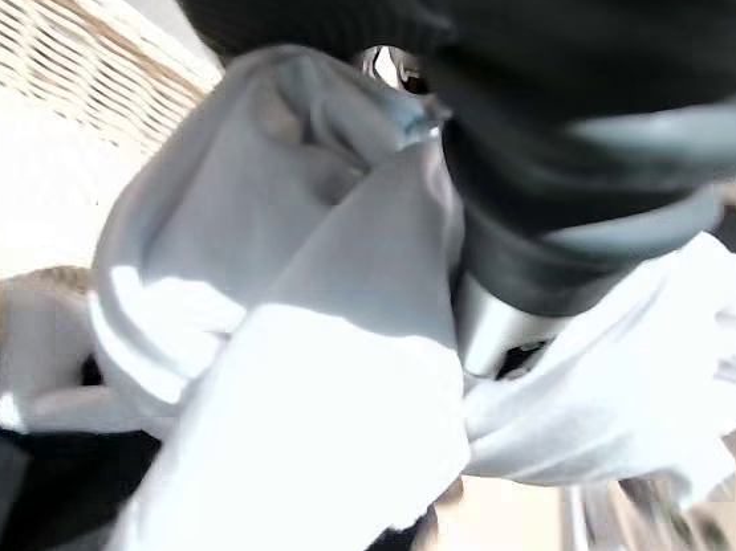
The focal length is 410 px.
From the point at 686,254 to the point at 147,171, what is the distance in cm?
12.1

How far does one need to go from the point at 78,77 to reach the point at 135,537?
0.246m

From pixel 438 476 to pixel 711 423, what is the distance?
81 mm

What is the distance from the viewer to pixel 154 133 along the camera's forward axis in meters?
0.259

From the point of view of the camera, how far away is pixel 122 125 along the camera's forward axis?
253mm

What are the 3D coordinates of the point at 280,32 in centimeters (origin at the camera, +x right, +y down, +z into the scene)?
(-1.7, -4.6, 8.0)

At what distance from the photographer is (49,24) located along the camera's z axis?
208mm

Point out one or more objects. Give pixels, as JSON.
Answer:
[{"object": "white cloth", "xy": [285, 401]}]

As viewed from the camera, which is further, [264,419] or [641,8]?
[264,419]

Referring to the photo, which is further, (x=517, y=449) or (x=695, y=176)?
(x=517, y=449)

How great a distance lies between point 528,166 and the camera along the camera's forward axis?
0.185ft

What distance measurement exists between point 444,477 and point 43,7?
26.9cm

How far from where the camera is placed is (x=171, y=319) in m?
0.083

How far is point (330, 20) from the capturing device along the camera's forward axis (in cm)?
7.2

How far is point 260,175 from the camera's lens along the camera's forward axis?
0.085 metres

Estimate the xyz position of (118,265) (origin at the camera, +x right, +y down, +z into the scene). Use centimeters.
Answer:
(-5.0, -0.2, 8.3)

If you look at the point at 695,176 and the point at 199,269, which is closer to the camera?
the point at 695,176

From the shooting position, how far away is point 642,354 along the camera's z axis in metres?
0.091
